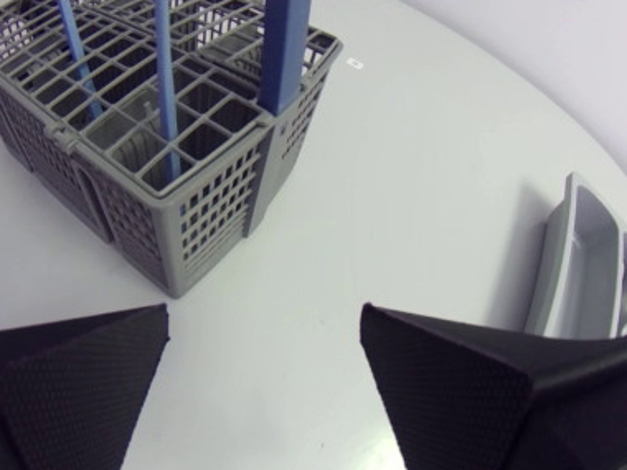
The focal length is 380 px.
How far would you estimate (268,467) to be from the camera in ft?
0.62

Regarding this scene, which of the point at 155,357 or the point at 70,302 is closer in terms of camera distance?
the point at 155,357

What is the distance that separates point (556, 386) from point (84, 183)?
7.63 inches

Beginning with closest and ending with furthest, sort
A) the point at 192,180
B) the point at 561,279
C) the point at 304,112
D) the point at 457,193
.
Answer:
1. the point at 192,180
2. the point at 304,112
3. the point at 561,279
4. the point at 457,193

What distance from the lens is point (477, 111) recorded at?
16.25 inches

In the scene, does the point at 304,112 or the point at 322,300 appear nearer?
the point at 304,112

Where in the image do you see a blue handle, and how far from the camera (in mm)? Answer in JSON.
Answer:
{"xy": [287, 22], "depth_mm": 117}

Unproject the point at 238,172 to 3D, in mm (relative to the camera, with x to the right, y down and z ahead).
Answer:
(-34, -28, 166)

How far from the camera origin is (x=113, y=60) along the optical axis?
0.15 metres

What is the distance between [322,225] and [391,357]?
189mm

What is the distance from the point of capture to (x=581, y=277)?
32.2 centimetres

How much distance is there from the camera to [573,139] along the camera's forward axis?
469 millimetres

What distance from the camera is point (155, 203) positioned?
127mm

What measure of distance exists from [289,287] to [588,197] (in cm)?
32.0

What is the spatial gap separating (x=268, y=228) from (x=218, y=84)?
0.13m

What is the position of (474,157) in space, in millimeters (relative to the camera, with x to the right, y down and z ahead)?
(171, -79, 365)

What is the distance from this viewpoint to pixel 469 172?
0.35 metres

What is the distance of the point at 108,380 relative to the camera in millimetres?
66
